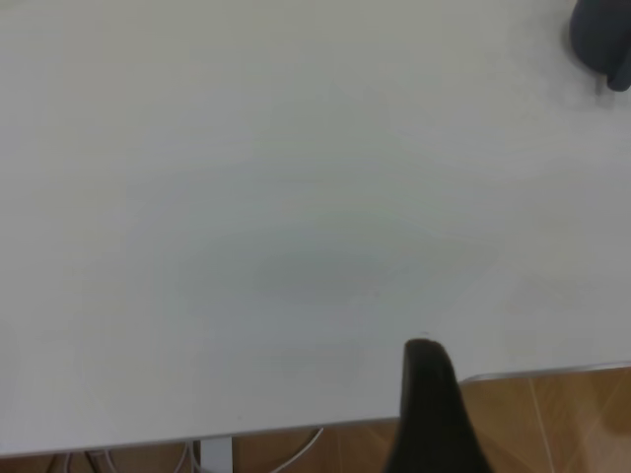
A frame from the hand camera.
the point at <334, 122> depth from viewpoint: 569 millimeters
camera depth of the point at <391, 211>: 529 millimeters
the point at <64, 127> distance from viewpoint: 569 millimeters
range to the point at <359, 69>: 595 millimeters
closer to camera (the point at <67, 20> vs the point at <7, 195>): The point at <7, 195>
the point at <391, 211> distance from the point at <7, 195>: 340 millimeters
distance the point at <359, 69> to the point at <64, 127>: 285 millimeters
